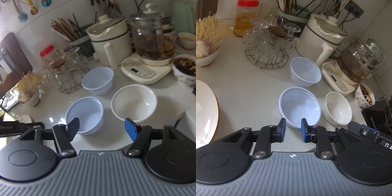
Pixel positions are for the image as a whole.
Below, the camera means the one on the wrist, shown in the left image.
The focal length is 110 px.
| nearest pick (the white ceramic bowl @ (x=134, y=102), the surface at (x=25, y=47)) | the white ceramic bowl @ (x=134, y=102) |
| the surface at (x=62, y=27) depth value | 45.6 cm |
| the surface at (x=90, y=60) z distance from camera | 58.3 cm |
| camera range to the surface at (x=110, y=146) | 26.9 cm |
